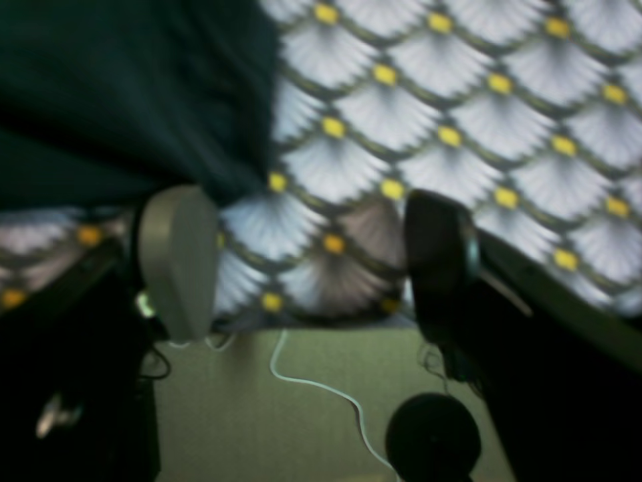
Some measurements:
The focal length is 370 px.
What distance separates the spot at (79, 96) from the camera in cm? 9.7 cm
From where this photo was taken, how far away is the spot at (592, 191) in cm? 12.5 cm
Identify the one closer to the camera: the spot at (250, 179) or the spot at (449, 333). the spot at (449, 333)
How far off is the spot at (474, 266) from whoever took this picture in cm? 7.6 cm
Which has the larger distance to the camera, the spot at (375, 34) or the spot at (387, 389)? the spot at (387, 389)
